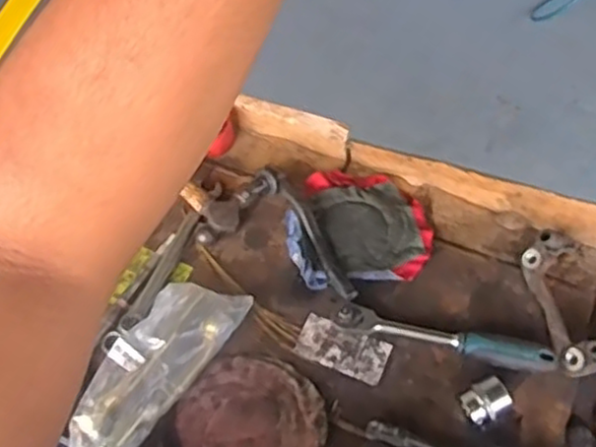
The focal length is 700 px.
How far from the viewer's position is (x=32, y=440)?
269 mm

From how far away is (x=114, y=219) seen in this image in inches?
11.06

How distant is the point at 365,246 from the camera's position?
0.85 m

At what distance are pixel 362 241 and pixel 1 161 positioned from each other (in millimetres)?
626

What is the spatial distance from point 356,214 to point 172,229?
23.1 centimetres

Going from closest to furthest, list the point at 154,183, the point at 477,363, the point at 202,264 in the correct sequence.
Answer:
the point at 154,183, the point at 477,363, the point at 202,264

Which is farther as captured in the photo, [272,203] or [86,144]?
[272,203]

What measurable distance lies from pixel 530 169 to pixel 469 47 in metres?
0.44

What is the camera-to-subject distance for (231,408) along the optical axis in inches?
30.25

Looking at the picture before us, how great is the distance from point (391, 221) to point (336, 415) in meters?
0.24

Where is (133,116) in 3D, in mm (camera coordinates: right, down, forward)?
(-61, -40, 261)

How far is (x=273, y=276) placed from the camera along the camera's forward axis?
0.85 metres

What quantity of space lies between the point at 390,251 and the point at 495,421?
0.22 m

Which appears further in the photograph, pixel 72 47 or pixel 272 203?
pixel 272 203

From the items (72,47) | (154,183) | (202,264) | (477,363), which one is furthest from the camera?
(202,264)

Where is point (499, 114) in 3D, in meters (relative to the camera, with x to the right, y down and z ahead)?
(0.563, -0.304, 1.935)

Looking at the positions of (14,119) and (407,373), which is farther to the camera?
(407,373)

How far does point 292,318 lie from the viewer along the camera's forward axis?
32.47 inches

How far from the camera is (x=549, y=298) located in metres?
0.79

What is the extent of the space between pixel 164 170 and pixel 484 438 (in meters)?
0.58

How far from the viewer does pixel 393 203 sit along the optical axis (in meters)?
0.87

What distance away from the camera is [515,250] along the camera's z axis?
84.3 cm

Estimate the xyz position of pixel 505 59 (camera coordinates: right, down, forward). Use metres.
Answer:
(0.609, -0.481, 2.020)
